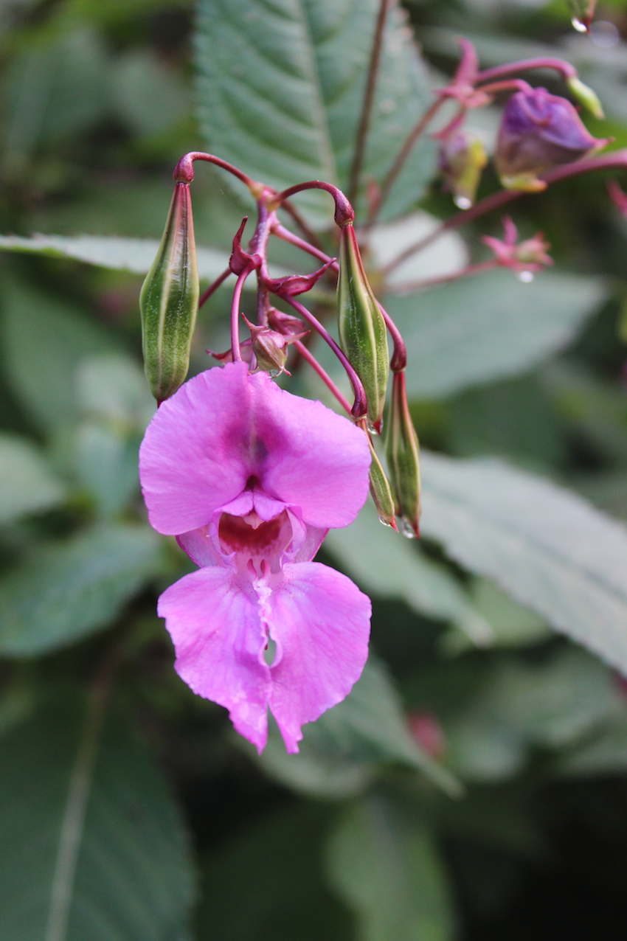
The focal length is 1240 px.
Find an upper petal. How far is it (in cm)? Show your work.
Pixel: (248, 447)
Endpoints: (141, 447), (369, 459)
Span in the image = sqrt((369 - 141)^2 + (459 - 447)^2) = 228 px
Real span ≈ 2.2 cm
Distance = focal length * real span / span in the image = 1240 * 2.2 / 228 = 12.0 cm
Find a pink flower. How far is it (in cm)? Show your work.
Pixel: (258, 546)
Endpoints: (232, 365), (289, 749)
Span in the image = sqrt((289 - 232)^2 + (749 - 365)^2) = 388 px
Real span ≈ 3.8 cm
Distance = focal length * real span / span in the image = 1240 * 3.8 / 388 = 12.1 cm
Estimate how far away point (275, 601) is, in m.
0.123
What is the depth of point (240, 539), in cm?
12.8
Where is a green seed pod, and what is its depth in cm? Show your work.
Pixel: (171, 301)
Endpoints: (160, 401), (183, 183)
Span in the image = sqrt((183 - 160)^2 + (401 - 183)^2) = 219 px
Real span ≈ 2.2 cm
Distance = focal length * real span / span in the image = 1240 * 2.2 / 219 = 12.5 cm
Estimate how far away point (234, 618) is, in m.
0.121
